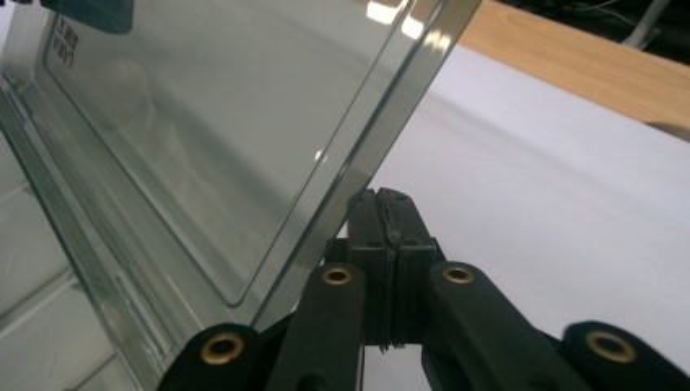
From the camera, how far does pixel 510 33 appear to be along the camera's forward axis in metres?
0.268

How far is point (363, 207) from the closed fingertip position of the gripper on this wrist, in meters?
0.020

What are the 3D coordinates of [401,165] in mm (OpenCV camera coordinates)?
(29, -16, 177)

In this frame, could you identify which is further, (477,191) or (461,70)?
(461,70)

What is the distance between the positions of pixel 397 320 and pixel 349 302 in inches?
0.81

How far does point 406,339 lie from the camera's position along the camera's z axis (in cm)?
7.8

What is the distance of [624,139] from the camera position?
17.6cm

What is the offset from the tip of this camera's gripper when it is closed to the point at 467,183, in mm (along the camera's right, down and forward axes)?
(50, -15, 56)

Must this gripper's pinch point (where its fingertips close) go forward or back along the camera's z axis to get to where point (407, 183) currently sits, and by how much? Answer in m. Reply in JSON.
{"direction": "forward", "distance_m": 0.058}

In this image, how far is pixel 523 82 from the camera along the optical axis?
8.11 inches

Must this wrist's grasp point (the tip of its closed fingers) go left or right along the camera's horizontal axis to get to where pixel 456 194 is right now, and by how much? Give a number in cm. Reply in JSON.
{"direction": "right", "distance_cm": 4.4}

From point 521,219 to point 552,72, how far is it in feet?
0.461

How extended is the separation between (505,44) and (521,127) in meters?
0.110

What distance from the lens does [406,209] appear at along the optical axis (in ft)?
0.302

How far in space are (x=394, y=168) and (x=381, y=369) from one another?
3.62 inches

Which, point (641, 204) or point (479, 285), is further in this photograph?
point (641, 204)

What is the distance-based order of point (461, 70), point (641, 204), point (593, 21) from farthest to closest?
point (593, 21)
point (461, 70)
point (641, 204)

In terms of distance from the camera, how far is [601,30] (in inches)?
51.84

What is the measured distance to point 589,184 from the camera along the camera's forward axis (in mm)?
162

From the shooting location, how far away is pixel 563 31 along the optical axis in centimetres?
26.3

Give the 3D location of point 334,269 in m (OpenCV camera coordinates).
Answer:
(-0.002, 0.015, 0.072)

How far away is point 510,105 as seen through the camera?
7.73 inches

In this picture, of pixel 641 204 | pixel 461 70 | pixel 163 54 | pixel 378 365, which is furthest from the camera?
pixel 461 70

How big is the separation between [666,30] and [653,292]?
66.64 inches

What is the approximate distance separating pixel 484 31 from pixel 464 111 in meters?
0.118

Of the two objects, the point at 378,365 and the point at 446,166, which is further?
the point at 446,166

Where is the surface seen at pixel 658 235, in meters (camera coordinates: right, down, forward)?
(0.131, 0.016, 0.146)
